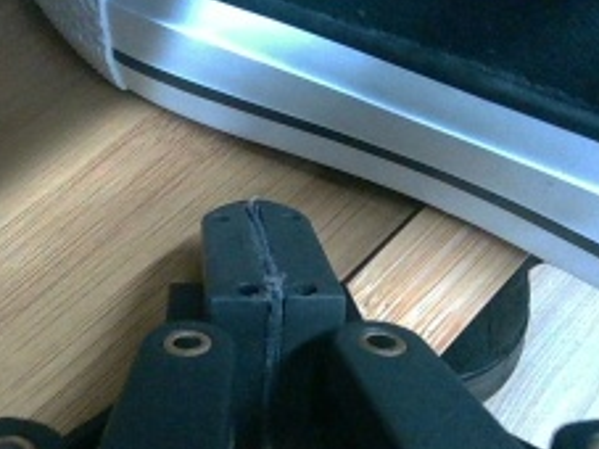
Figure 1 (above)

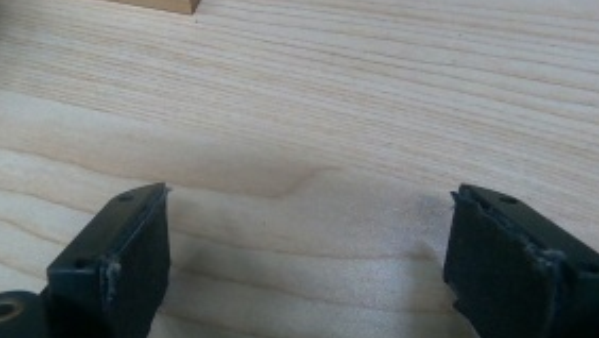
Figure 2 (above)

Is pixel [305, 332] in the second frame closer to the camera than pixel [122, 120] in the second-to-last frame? yes
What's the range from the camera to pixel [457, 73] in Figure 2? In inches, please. 5.7 inches
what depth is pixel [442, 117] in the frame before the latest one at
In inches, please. 4.4 inches
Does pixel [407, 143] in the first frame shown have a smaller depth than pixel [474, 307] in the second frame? no
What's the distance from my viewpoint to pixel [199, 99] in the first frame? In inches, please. 5.2 inches
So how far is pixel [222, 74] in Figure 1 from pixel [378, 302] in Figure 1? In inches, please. 2.3 inches
